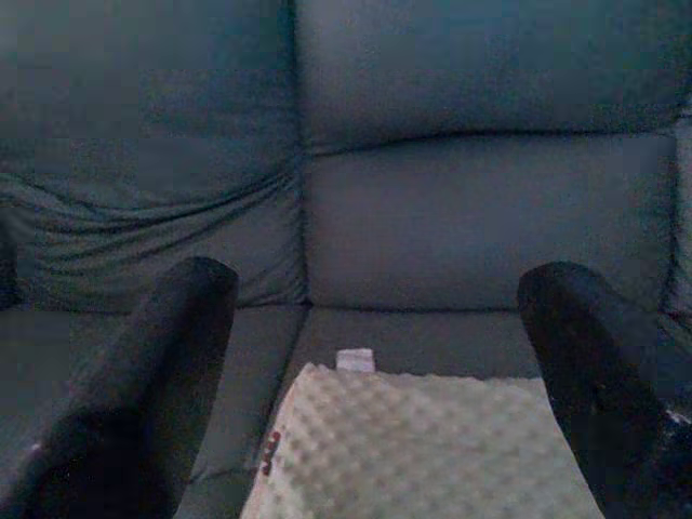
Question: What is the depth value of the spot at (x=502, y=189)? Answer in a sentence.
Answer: The z-distance from the camera to the spot at (x=502, y=189) is 0.641 m.

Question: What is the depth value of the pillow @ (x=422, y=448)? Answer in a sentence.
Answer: The z-distance from the camera to the pillow @ (x=422, y=448) is 0.388 m.

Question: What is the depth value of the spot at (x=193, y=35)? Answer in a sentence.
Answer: The z-distance from the camera to the spot at (x=193, y=35) is 0.579 m.

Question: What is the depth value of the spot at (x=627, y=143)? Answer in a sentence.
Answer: The z-distance from the camera to the spot at (x=627, y=143) is 0.621 m.

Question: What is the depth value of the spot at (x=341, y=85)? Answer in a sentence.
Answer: The z-distance from the camera to the spot at (x=341, y=85) is 0.620 m.

